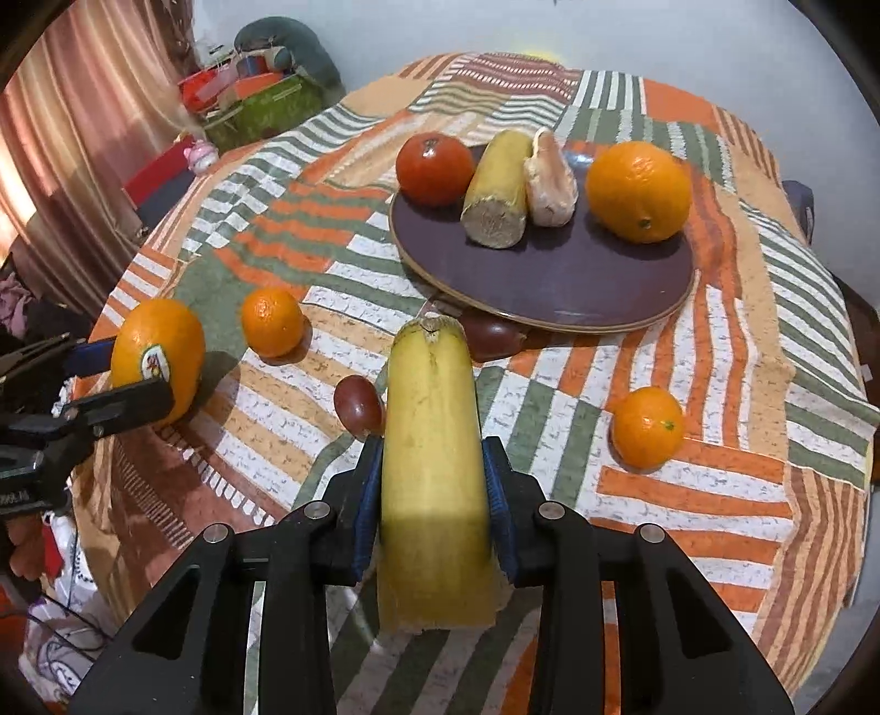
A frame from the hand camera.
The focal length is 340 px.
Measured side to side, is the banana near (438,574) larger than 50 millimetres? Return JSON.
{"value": false}

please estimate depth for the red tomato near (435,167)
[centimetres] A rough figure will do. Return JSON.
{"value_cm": 18}

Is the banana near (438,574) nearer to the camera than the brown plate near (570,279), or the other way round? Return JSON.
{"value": "banana"}

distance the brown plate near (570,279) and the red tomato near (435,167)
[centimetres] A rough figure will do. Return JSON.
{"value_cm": 10}

